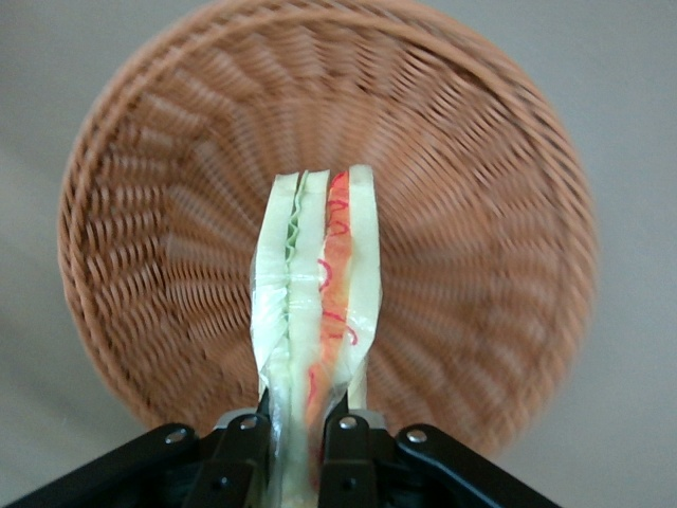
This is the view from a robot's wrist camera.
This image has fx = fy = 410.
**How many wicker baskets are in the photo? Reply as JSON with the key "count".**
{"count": 1}

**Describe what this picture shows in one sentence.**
A black gripper holds a sandwich in clear wrapping above a round brown wicker basket on a plain grey surface.

**Which is farther from the spot the photo was taken from, the sandwich at 316,275 or the spot at pixel 65,391?**
spot at pixel 65,391

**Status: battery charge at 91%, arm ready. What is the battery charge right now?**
91%

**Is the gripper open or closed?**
The gripper is closed around the wrapped item it is holding.

**Is the basket at 139,212 farther from the camera than the spot at pixel 478,83, or is it the other way around?**
basket at 139,212

